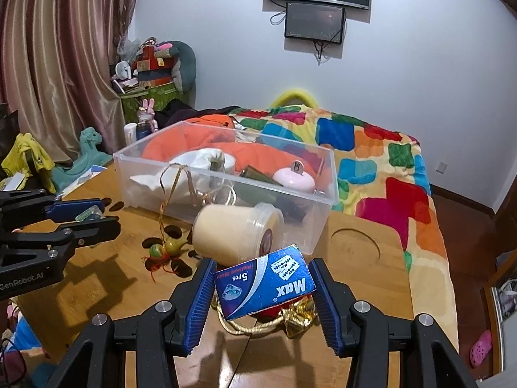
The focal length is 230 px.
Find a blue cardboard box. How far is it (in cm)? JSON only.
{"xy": [264, 282], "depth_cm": 10.5}
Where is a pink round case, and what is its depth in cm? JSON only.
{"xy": [294, 180], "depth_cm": 28.6}
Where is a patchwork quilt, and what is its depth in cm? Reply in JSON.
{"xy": [373, 156], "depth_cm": 64.8}
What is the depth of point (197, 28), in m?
1.356
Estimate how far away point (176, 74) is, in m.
1.504
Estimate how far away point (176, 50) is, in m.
1.377
